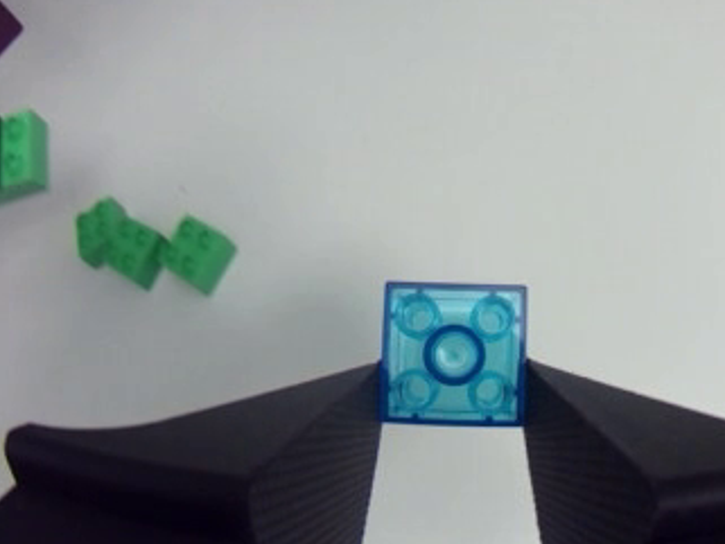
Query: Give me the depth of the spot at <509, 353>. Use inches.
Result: Approximately 4.1 inches.
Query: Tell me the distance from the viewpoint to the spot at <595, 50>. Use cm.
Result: Somewhere near 28.6 centimetres.
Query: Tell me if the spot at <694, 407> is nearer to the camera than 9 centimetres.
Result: No.
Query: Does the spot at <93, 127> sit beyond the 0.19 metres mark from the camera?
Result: Yes.
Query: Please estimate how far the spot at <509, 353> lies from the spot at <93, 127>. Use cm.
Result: approx 37.7 centimetres
